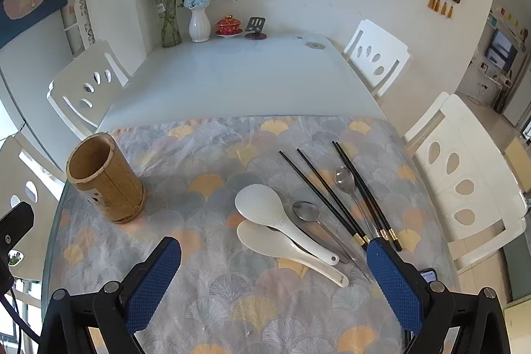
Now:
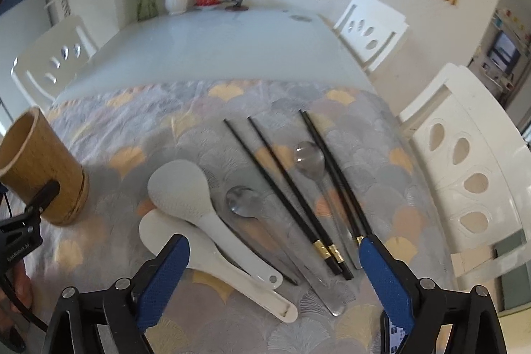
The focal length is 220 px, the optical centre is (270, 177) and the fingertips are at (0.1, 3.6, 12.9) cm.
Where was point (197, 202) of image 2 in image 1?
[276, 213]
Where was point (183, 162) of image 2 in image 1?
[260, 186]
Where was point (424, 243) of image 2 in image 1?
[425, 232]
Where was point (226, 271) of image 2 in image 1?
[302, 257]
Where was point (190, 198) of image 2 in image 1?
[271, 211]
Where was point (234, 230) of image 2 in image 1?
[303, 230]
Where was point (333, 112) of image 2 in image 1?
[356, 140]
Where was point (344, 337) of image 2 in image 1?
[377, 296]
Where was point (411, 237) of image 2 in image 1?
[416, 228]
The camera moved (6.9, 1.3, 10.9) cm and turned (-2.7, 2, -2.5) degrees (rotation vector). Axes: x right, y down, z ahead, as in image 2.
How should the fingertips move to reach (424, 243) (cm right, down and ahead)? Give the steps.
Match in image 1: (425, 232)
Lens distortion: too large to triangulate
Depth ≈ 22.0 cm
Right of the camera ≈ 19.5 cm
Down from the camera ≈ 8.4 cm
From the fingertips = (right, down, depth) - fingertips = (19.5, 8.4, 22.0) - (0.1, 3.6, 12.9) = (19.4, 4.8, 9.1) cm
Between the fingers? no
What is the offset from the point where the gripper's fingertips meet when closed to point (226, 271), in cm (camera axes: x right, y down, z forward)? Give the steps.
Match in image 1: (302, 257)
Lens distortion: too large to triangulate
Depth ≈ 18.2 cm
Right of the camera ≈ -3.9 cm
Down from the camera ≈ 8.4 cm
From the fingertips = (right, down, depth) - fingertips = (-3.9, 8.4, 18.2) - (0.1, 3.6, 12.9) = (-4.0, 4.8, 5.3) cm
Between the fingers? no
